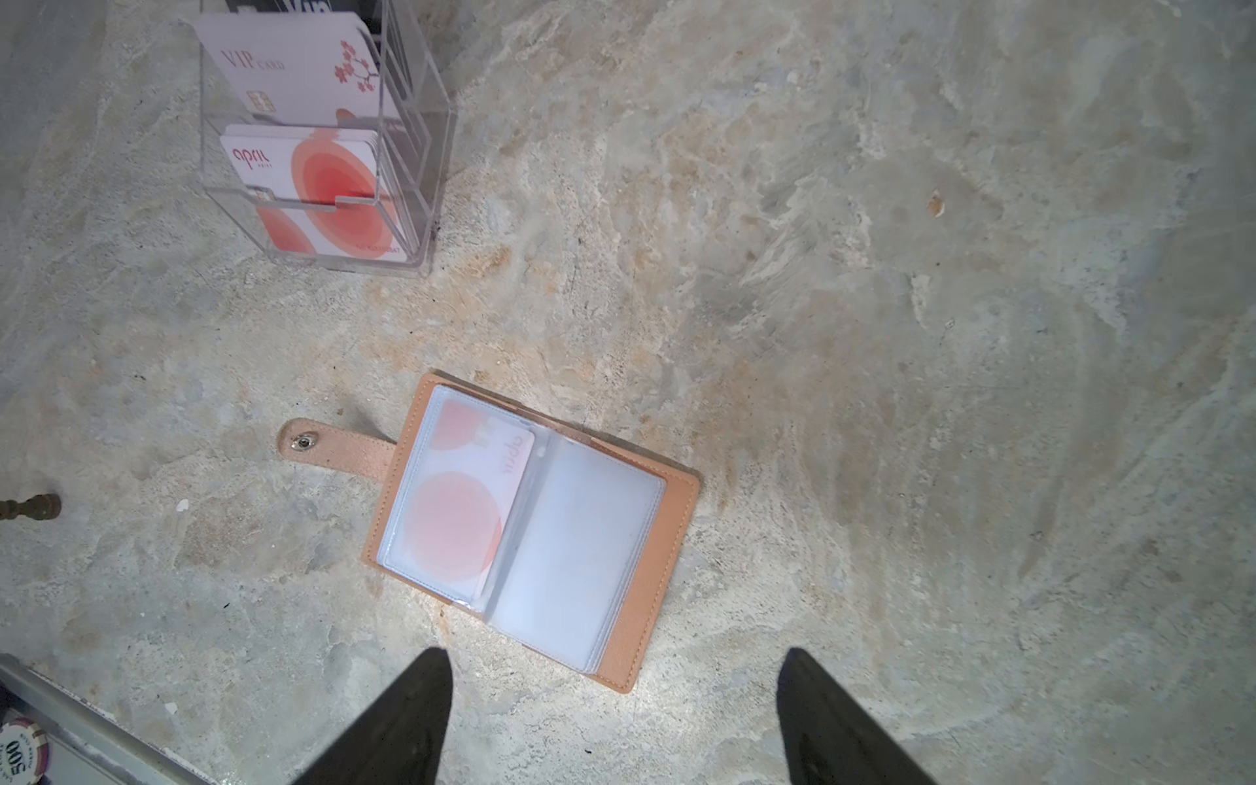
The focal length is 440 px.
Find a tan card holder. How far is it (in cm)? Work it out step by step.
Location: (543, 541)
Endpoints: (280, 431), (666, 586)
Size in pixels = sqrt((666 - 280)^2 + (586 - 431)^2) = 416 px
Physical size: about 21.3 cm
Distance from the camera = focal length * physical size / size in pixels = 440 * 21.3 / 416 = 22.5 cm
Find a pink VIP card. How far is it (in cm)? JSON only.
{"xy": [298, 69], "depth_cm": 21.0}
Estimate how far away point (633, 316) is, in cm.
23.6
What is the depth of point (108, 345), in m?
0.290
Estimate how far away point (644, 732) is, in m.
0.219
